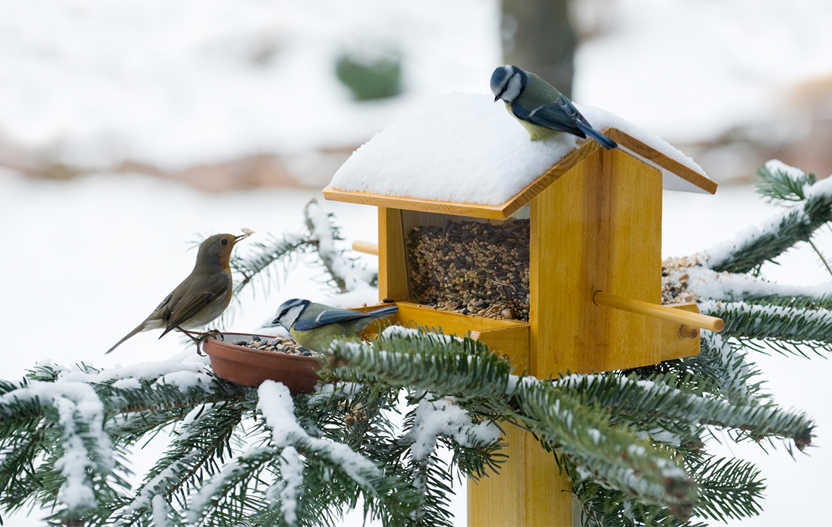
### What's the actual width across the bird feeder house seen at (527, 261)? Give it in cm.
25.6 centimeters

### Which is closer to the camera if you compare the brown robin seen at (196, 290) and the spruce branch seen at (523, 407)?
the spruce branch

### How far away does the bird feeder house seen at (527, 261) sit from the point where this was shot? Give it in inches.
33.6 inches

